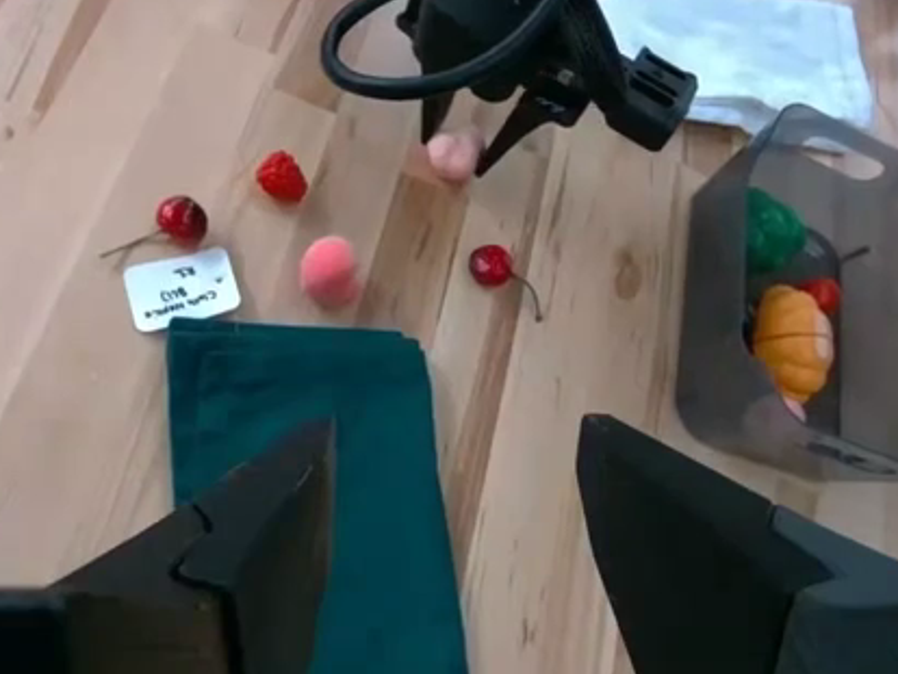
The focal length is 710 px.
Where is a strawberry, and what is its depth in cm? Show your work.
Position in the image: (280, 178)
Endpoints: (263, 159), (302, 199)
Apparent span = √((302 - 263)² + (199 - 159)²) = 56 px
Actual span ≈ 2.8 cm
Distance from the camera = focal length × actual span / apparent span = 710 × 2.8 / 56 = 35.5 cm
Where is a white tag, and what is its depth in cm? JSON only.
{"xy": [183, 289], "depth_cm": 34.0}
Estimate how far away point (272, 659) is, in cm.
7.1
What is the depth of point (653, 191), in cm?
46.0
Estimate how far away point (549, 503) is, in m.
0.367
